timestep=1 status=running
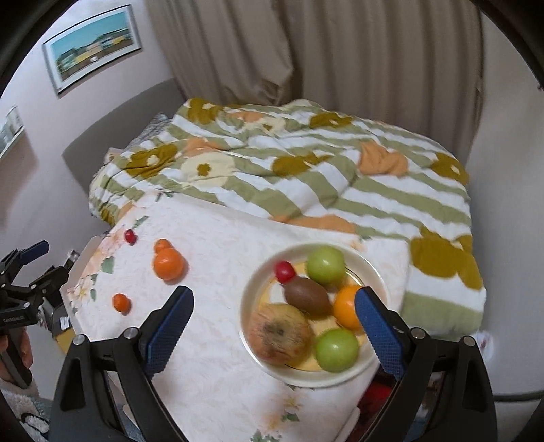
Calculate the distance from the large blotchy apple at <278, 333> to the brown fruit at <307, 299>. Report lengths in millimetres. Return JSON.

{"estimate_mm": 54}

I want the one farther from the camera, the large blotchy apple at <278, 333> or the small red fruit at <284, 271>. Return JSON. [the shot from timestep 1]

{"estimate": "small red fruit"}

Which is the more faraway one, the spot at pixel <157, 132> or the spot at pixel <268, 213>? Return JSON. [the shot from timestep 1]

{"estimate": "spot at pixel <157, 132>"}

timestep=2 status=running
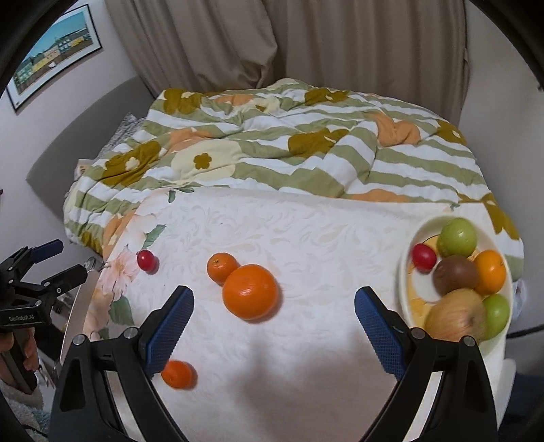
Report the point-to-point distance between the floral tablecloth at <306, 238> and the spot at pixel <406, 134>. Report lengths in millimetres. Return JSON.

{"estimate_mm": 681}

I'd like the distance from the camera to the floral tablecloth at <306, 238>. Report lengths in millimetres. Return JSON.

{"estimate_mm": 260}

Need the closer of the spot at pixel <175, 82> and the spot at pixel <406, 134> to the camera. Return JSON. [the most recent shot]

{"estimate": "spot at pixel <406, 134>"}

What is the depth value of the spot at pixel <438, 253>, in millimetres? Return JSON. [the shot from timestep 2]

{"estimate_mm": 206}

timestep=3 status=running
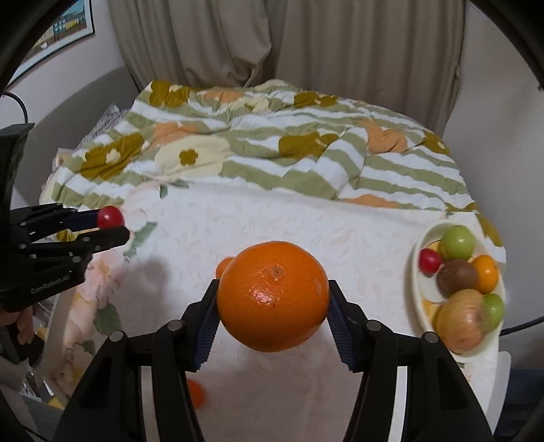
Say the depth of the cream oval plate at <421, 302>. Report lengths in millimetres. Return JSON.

{"estimate_mm": 167}

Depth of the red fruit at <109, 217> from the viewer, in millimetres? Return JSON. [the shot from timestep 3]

{"estimate_mm": 145}

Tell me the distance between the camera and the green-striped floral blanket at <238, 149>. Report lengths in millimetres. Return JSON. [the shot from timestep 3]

{"estimate_mm": 629}

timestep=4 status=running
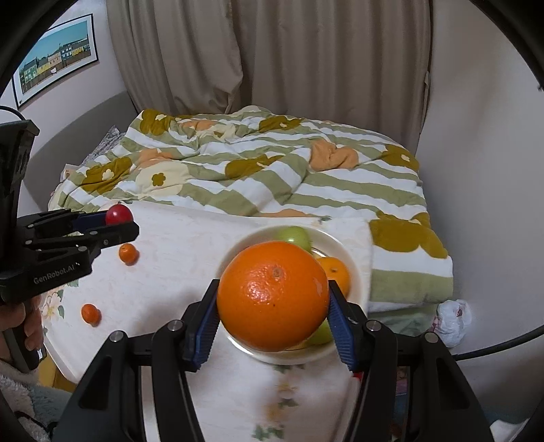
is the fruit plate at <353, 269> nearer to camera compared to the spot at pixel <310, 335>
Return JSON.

{"estimate": false}

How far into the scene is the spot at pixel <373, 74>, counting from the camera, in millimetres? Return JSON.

{"estimate_mm": 834}

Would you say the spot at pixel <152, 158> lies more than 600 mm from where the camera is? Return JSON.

{"estimate": true}

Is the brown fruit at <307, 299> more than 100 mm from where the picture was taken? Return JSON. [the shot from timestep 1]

{"estimate": true}

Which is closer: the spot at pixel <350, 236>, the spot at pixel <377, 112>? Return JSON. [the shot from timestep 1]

{"estimate": "spot at pixel <350, 236>"}

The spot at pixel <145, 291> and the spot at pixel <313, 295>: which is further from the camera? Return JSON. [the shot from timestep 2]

{"estimate": "spot at pixel <145, 291>"}

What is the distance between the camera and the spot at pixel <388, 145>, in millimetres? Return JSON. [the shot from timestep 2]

{"estimate_mm": 611}

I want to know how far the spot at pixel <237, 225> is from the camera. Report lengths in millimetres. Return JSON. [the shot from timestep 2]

{"estimate_mm": 289}

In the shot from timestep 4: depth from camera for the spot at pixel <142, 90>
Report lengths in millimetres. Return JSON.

{"estimate_mm": 1107}

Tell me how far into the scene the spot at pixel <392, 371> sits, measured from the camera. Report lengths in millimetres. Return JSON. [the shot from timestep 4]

{"estimate_mm": 46}

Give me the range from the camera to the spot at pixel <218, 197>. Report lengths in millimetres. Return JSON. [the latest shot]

{"estimate_mm": 596}

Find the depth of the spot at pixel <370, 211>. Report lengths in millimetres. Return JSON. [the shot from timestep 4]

{"estimate_mm": 546}

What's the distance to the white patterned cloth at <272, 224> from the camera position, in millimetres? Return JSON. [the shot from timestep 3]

{"estimate_mm": 267}

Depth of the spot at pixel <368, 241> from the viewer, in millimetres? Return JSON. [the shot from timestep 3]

{"estimate_mm": 248}

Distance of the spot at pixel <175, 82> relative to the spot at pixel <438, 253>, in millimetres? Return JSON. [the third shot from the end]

{"estimate_mm": 1644}

